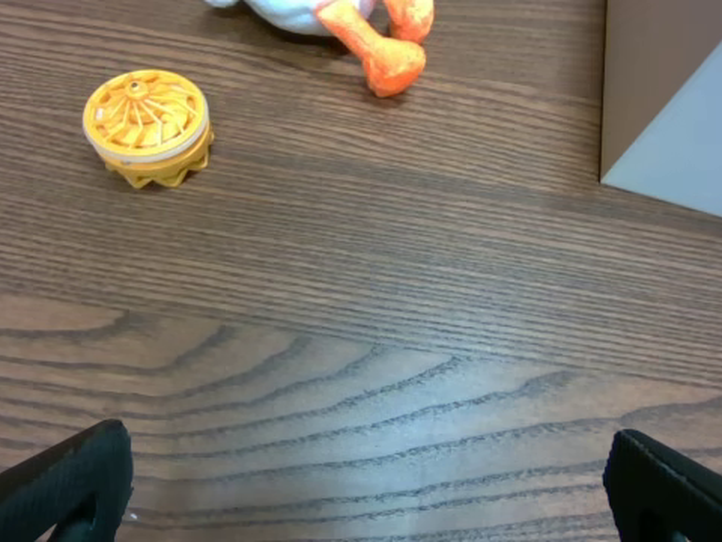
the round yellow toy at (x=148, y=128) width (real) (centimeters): 5.0
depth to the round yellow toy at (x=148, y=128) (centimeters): 20.2
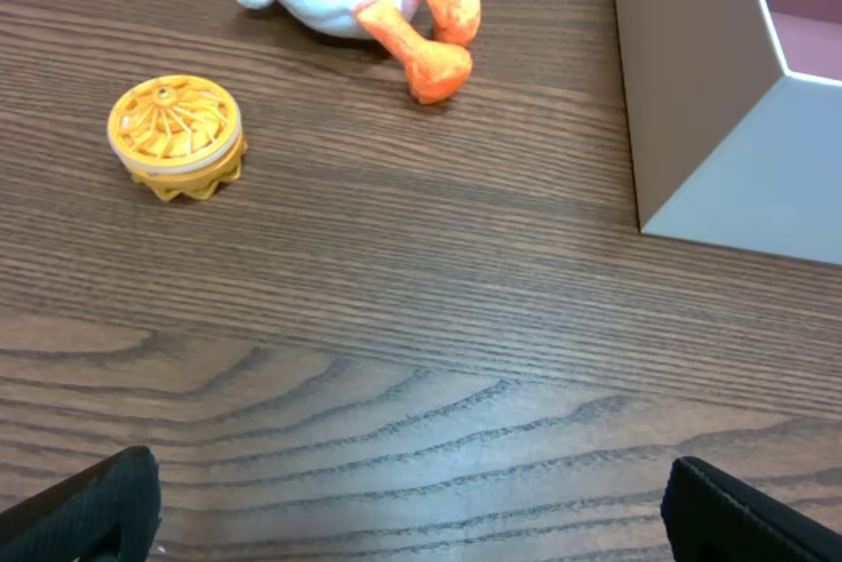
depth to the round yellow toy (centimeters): 20.2
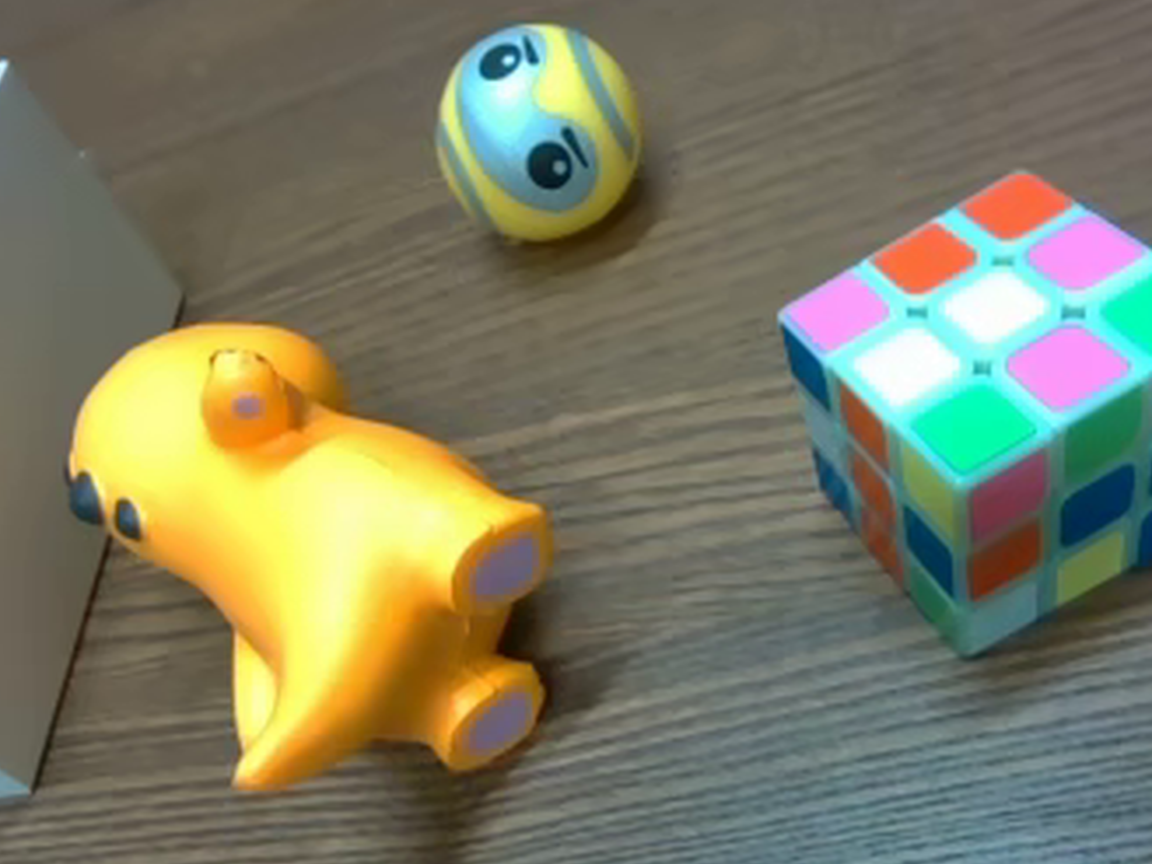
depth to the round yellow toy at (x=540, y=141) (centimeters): 30.0
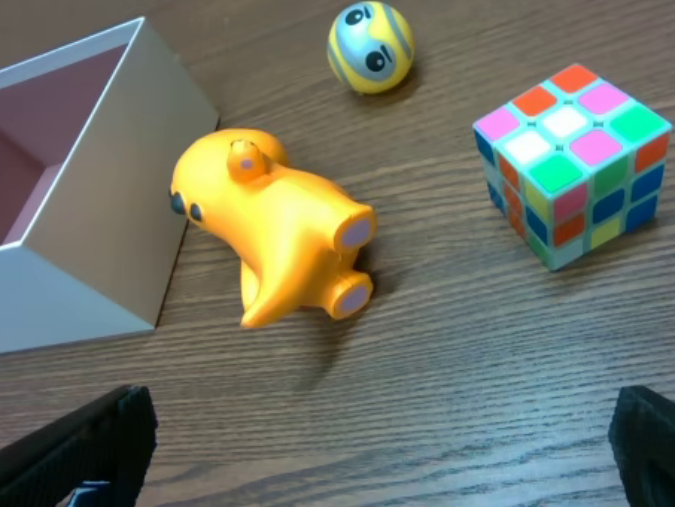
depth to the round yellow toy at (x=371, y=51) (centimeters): 30.0
